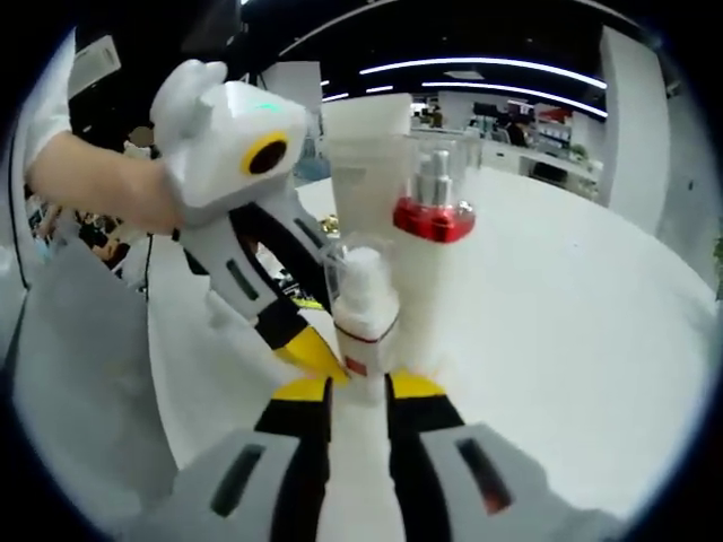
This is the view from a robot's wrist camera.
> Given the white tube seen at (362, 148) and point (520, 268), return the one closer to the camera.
Looks like the white tube seen at (362, 148).
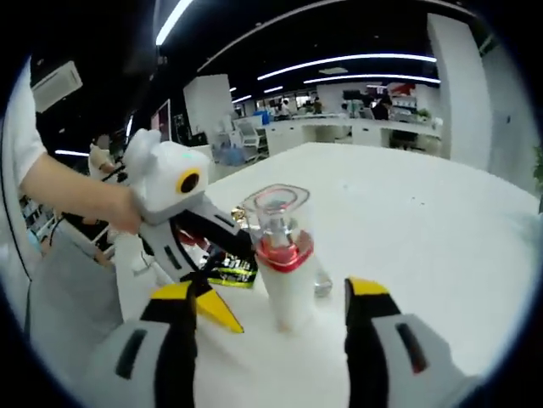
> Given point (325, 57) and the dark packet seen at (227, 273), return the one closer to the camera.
Looks like the dark packet seen at (227, 273).
